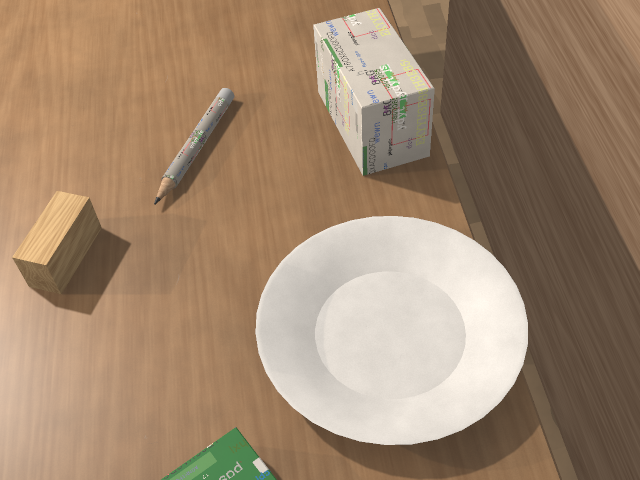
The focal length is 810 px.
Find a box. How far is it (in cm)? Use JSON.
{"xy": [374, 90], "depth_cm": 63.3}
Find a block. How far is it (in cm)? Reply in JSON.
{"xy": [57, 242], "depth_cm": 60.4}
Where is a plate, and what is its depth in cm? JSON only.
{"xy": [391, 330], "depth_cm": 57.8}
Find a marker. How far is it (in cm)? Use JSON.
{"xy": [194, 143], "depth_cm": 69.8}
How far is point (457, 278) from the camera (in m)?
0.597
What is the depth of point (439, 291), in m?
0.597
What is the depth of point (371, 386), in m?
0.550
